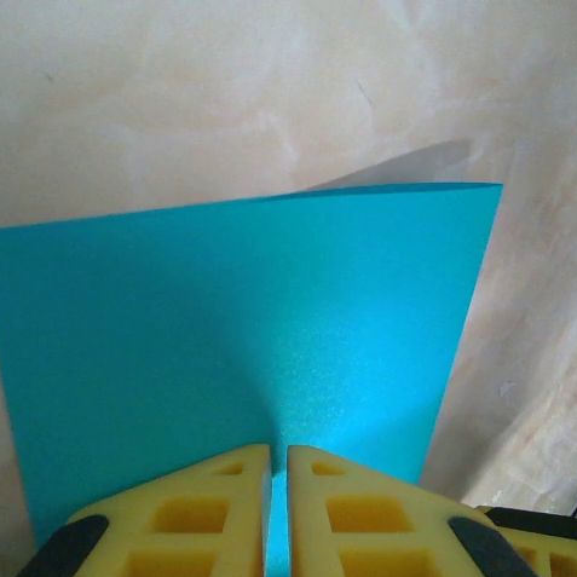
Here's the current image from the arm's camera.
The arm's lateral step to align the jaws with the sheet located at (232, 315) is 0.3in to the left.
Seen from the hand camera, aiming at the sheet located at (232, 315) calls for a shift up.
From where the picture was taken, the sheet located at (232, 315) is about 2.9in away.
